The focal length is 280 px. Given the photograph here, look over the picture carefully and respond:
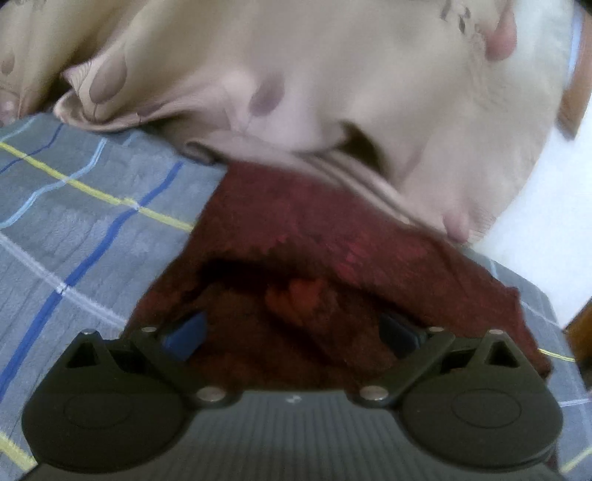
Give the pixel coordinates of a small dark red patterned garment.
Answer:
[296, 229]

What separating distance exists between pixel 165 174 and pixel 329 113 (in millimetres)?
206

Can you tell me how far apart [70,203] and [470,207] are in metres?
0.55

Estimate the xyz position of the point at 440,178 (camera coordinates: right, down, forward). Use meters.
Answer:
(0.238, -0.104, 0.390)

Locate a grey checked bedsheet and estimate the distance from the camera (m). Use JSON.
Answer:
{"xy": [74, 221], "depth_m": 0.174}

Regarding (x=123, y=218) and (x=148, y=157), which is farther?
(x=148, y=157)

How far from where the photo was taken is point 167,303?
13.9 cm

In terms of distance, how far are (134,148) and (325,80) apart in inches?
9.98

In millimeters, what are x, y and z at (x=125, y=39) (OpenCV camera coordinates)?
(-201, -243, 211)

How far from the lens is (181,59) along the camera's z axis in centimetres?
29.6

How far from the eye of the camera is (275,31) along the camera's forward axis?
12.33 inches

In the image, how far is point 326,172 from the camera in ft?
1.22

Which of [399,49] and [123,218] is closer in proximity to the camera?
[123,218]

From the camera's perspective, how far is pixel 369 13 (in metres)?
0.26

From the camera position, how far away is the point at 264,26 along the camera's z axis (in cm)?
30.9

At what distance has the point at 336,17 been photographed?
28.1cm

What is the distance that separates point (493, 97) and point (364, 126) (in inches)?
9.64

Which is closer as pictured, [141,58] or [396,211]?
[141,58]

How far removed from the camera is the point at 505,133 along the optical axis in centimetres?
32.1
